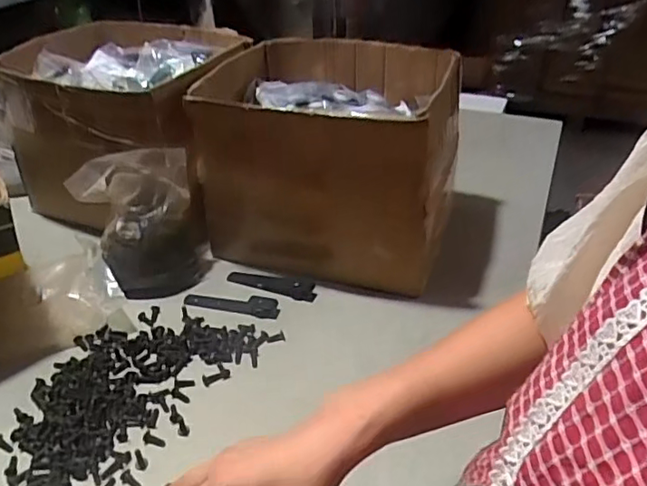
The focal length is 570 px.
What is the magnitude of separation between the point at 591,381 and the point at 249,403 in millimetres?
439

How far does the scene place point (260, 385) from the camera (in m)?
0.650

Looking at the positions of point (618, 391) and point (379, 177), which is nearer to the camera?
point (618, 391)

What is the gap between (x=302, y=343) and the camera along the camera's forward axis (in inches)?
27.24

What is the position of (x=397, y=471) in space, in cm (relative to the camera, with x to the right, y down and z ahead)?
(6.9, 21.2, 53.3)

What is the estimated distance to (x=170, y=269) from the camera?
2.509ft

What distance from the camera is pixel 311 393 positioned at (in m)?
0.646

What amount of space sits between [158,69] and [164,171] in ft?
0.994

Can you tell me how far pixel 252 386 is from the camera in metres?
0.648

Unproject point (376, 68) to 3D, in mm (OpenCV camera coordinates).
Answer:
(75, -246, 809)

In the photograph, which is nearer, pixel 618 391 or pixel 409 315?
pixel 618 391

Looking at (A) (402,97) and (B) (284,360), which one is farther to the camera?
(A) (402,97)

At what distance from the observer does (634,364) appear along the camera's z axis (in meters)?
0.238

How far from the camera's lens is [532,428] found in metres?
0.275

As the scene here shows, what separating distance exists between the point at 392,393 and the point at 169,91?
515 mm

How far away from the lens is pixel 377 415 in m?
0.399

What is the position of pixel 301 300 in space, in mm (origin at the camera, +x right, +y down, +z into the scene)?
(-29, 76, 756)

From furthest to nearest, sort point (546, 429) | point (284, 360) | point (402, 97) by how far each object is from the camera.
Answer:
point (402, 97) > point (284, 360) > point (546, 429)

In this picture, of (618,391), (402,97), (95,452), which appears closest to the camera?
(618,391)

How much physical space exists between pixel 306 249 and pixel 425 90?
11.05 inches

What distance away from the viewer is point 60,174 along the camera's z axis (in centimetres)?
97.8

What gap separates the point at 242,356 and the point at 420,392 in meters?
0.304

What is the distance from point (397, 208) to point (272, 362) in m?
0.239
